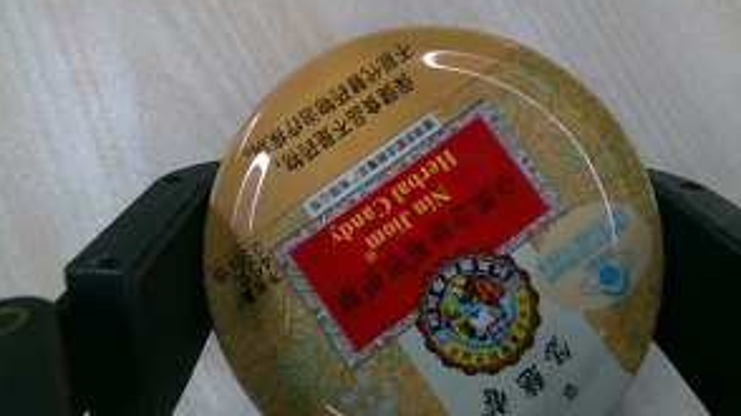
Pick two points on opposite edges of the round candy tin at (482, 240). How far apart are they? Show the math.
Real span ≈ 5.9 cm
Endpoints: (207, 240), (659, 240)
Span in pixels = 659 − 207 = 452 px
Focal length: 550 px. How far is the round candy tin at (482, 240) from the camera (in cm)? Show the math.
Depth = focal length × real span ÷ span in pixels = 550 × 5.9 ÷ 452 = 7.2 cm
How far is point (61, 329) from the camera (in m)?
0.061
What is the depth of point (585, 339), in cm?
7.0
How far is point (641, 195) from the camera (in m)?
0.072
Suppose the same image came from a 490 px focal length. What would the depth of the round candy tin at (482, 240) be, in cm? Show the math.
Depth = focal length × real span ÷ span in pixels = 490 × 5.9 ÷ 452 = 6.4 cm
